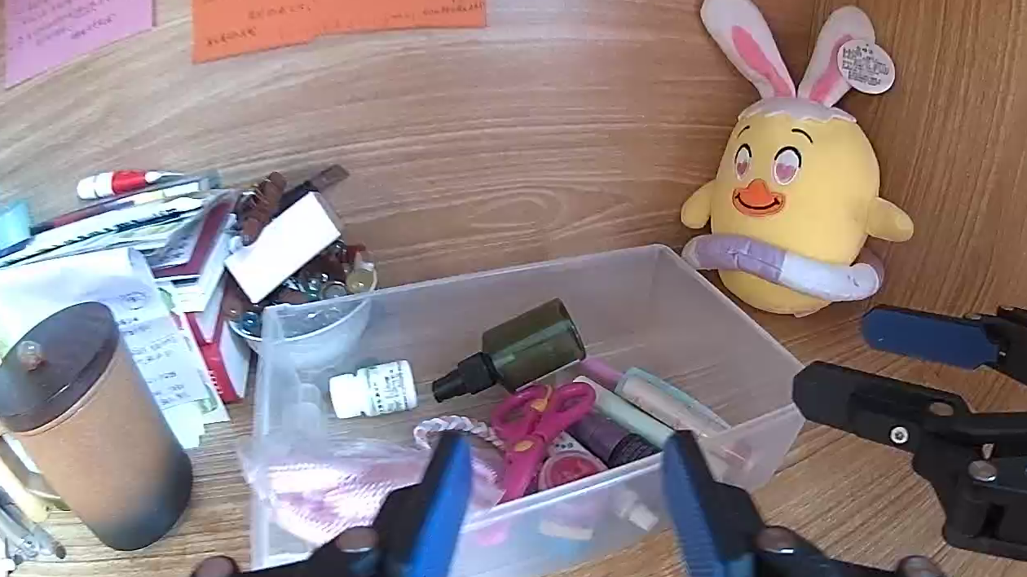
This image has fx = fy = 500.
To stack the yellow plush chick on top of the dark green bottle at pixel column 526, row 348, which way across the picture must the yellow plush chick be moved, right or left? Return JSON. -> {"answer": "left"}
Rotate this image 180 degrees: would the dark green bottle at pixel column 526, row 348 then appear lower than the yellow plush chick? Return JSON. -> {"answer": "no"}
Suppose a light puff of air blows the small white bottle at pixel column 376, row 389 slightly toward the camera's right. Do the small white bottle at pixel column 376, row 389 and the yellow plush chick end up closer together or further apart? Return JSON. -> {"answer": "closer together"}
